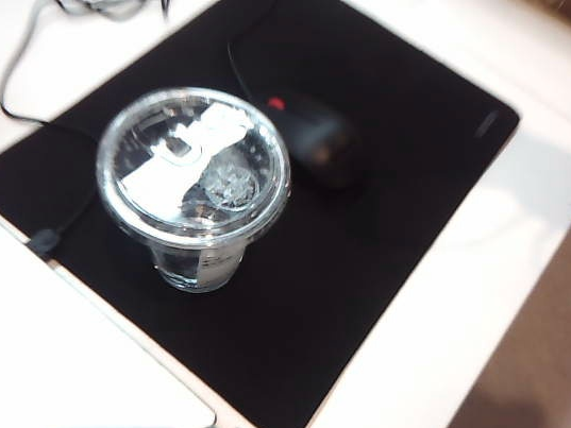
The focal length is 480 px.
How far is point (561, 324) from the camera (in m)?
1.003
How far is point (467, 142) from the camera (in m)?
0.418
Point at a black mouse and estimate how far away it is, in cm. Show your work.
Pixel: (320, 138)
Opposite edges: (273, 92), (358, 177)
Size in the image = √((358 − 273)² + (177 − 92)²) = 120 px
Real size ≈ 9.7 cm
Distance = focal length × real size ÷ size in the image = 480 × 9.7 ÷ 120 = 38.8 cm
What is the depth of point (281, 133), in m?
0.366
